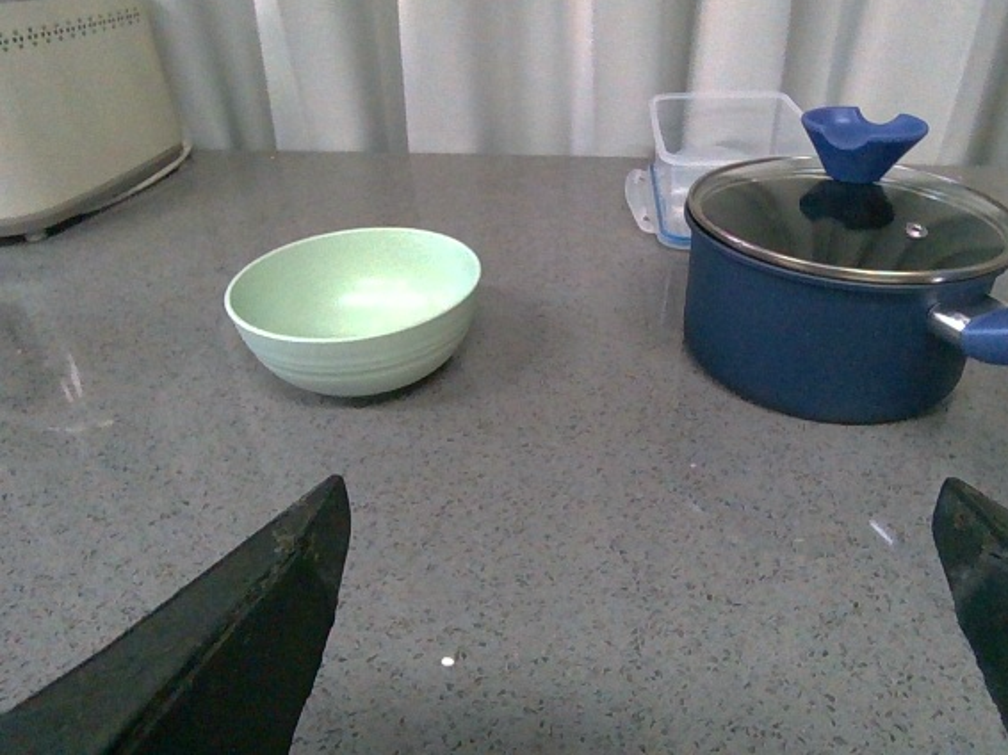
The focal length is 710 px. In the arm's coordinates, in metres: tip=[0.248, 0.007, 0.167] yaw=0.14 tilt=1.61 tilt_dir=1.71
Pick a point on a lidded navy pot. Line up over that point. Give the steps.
Lidded navy pot: pixel (837, 319)
Spot straight below the gripper: below the picture
Gap right in the picture ≈ 0.115 m
Gap up in the picture ≈ 0.218 m
Picture right, in the arm's axes = (cos(yaw), sin(yaw)) = (cos(0.14), sin(0.14)) = (0.990, 0.140)
Picture up, in the arm's axes = (-sin(yaw), cos(yaw)) = (-0.140, 0.990)
Move = gap right × picture right + gap up × picture up = 0.115 × (0.990, 0.140) + 0.218 × (-0.140, 0.990) = (0.083, 0.232) m
Target = tip + move = (0.248, 0.007) + (0.083, 0.232) = (0.331, 0.239) m
Distance to move = √(0.083² + 0.232²) = 0.246 m
Lined up already (within 0.02 m)? 0.246 ≥ 0.02, so no
